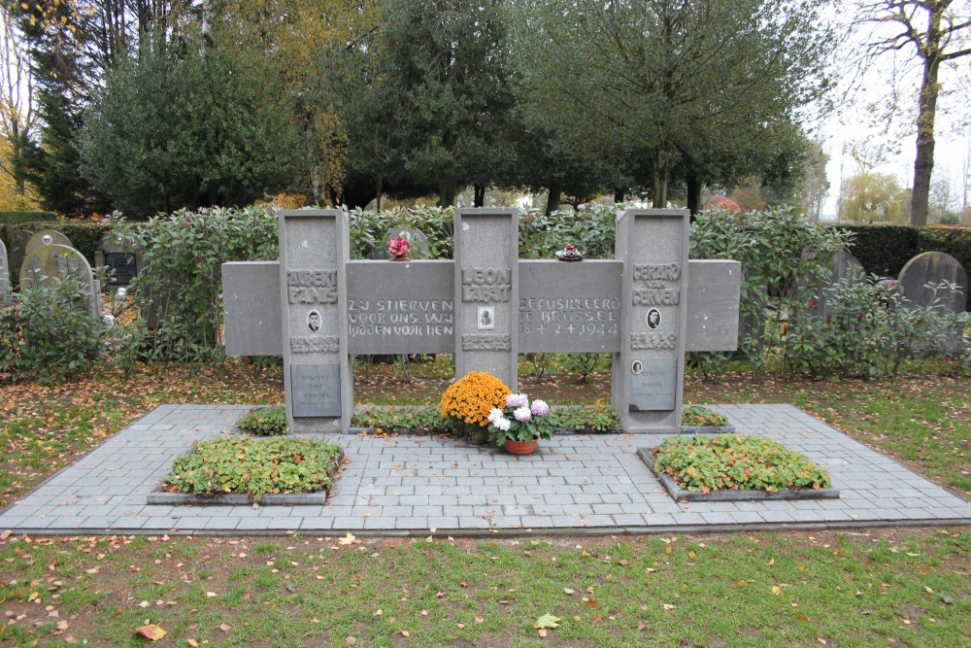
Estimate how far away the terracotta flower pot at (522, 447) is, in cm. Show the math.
Endpoints: (504, 447), (536, 446)
Actual size ≈ 30.2 cm
Size in pixels = √((536 - 504)² + (447 - 446)²) = 32 px
Focal length ≈ 660 px
Distance from the camera = focal length × actual size / size in pixels = 660 × 30.2 / 32 = 622.9 cm
